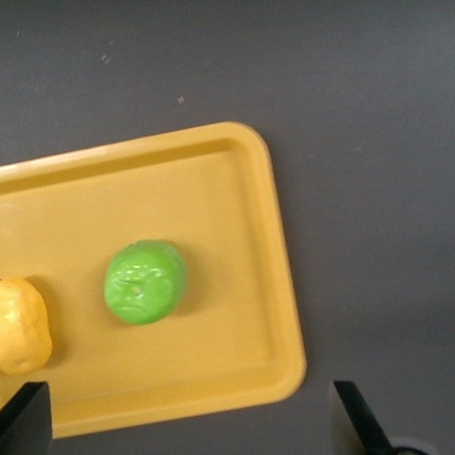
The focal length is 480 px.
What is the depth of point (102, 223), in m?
0.448
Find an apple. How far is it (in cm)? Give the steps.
Location: (145, 283)
Edge pixels: (145, 241), (145, 324)
Apparent size = 324 - 241 = 83 px
True size: about 6.9 cm
Distance from the camera = focal length * true size / apparent size = 480 * 6.9 / 83 = 39.9 cm
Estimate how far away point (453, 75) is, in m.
0.434
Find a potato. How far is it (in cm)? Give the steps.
Location: (12, 324)
Edge pixels: (4, 279), (19, 375)
Apparent size = sqrt((19 - 4)^2 + (375 - 279)^2) = 97 px
True size: about 8.6 cm
Distance from the camera = focal length * true size / apparent size = 480 * 8.6 / 97 = 42.6 cm
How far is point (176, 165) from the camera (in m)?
0.442
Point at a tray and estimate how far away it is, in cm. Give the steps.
Location: (221, 169)
Edge pixels: (83, 150), (137, 424)
Apparent size = sqrt((137 - 83)^2 + (424 - 150)^2) = 279 px
True size: about 25.9 cm
Distance from the camera = focal length * true size / apparent size = 480 * 25.9 / 279 = 44.6 cm
